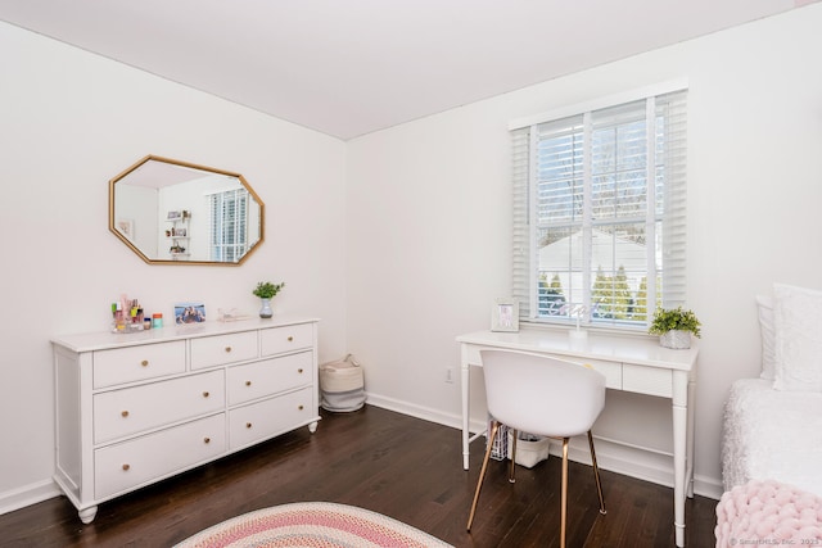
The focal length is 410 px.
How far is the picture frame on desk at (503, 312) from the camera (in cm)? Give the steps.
Endpoints: (507, 297), (507, 332)
Actual span: about 23.3 cm
Apparent span = 332 - 297 = 35 px
Distance = focal length * actual span / apparent span = 410 * 23.3 / 35 = 272.9 cm
